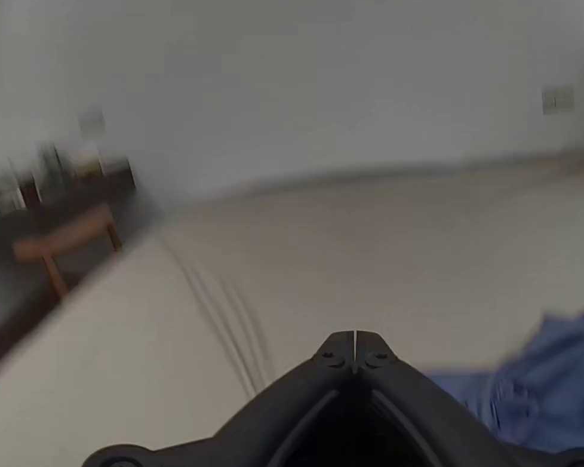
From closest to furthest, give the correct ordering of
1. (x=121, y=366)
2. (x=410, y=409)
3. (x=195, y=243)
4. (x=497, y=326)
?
(x=410, y=409)
(x=497, y=326)
(x=121, y=366)
(x=195, y=243)

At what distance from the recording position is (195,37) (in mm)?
1255

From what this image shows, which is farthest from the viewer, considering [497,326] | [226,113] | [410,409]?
[226,113]

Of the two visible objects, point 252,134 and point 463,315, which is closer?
point 463,315

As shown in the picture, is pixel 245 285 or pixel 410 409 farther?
pixel 245 285

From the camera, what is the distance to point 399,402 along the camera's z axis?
0.07m

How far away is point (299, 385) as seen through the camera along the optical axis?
85mm

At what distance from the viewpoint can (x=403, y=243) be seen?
0.76 meters

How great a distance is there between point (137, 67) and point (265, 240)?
42.39 inches

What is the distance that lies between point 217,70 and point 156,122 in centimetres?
38.3

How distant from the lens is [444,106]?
120.5cm

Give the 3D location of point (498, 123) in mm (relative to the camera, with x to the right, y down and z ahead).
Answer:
(864, -452, 1190)

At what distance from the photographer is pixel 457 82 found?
3.785ft

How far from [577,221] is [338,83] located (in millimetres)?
995

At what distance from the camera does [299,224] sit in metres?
1.00

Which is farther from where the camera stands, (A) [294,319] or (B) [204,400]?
(A) [294,319]

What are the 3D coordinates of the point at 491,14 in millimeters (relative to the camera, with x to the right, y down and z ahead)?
(779, -880, 998)

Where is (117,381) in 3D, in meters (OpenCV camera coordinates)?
(-0.317, 0.266, 0.532)

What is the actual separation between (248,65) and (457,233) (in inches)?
41.17

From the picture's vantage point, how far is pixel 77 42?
1337mm

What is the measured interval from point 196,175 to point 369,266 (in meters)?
1.07

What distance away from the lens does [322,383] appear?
8.6 centimetres

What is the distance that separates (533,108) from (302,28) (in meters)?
1.05
